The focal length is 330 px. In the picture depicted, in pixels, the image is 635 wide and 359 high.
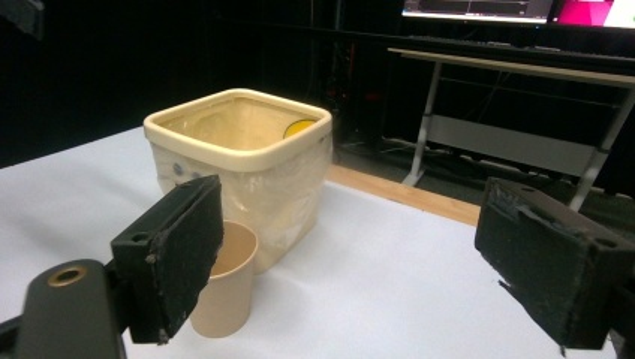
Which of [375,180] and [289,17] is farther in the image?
[289,17]

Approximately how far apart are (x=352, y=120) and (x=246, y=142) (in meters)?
1.870

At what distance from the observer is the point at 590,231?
0.211ft

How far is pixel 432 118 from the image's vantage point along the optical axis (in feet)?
5.890

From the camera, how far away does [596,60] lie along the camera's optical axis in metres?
0.857

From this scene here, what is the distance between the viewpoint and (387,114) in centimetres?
218.6

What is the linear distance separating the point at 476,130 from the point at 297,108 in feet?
5.197

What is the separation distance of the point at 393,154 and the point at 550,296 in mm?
2215

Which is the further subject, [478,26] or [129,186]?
[478,26]

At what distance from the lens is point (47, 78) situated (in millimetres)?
725

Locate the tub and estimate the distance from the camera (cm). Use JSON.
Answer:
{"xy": [240, 169], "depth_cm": 27.6}

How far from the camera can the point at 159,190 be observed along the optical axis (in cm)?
48.8

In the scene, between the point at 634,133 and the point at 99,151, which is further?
the point at 634,133

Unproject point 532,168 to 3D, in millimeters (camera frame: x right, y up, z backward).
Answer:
(1341, 68, -2013)

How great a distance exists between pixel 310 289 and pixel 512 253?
28.0cm

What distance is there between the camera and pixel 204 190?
88 millimetres

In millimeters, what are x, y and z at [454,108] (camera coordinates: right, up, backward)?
(823, 423, -1941)

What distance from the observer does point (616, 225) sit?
5.396 ft
